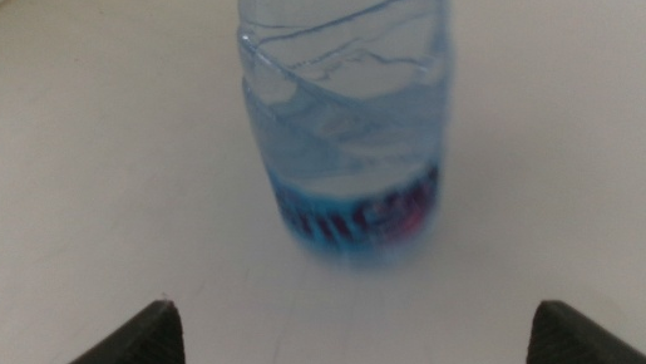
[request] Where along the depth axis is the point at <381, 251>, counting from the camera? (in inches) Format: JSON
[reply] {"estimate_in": 9.4}
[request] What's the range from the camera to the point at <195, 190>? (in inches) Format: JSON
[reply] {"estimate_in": 10.6}
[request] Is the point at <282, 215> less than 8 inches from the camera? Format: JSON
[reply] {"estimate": false}
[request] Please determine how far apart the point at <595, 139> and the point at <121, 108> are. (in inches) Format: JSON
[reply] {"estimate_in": 9.5}
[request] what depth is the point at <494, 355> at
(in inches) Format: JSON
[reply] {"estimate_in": 8.3}
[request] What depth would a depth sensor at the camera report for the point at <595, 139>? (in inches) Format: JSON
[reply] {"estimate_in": 10.4}
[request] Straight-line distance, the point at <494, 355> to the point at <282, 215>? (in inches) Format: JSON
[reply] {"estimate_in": 4.1}
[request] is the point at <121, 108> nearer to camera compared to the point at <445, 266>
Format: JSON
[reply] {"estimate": false}
